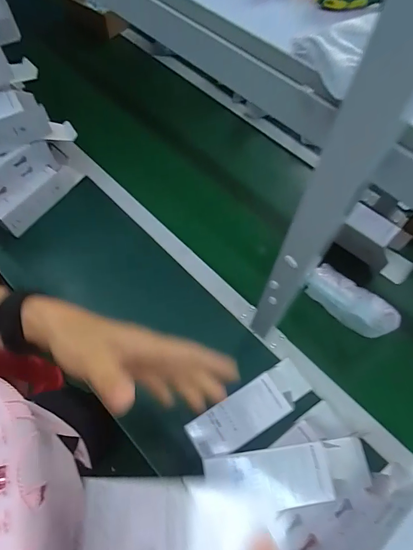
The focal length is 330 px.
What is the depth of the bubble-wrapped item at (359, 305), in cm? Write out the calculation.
Opposite edges: (308, 276), (395, 331)
True size ≈ 20.3 cm
Size in pixels = sqrt((395 - 308)^2 + (331 - 276)^2) = 103 px
Depth = focal length * true size / size in pixels = 330 * 20.3 / 103 = 65.0 cm
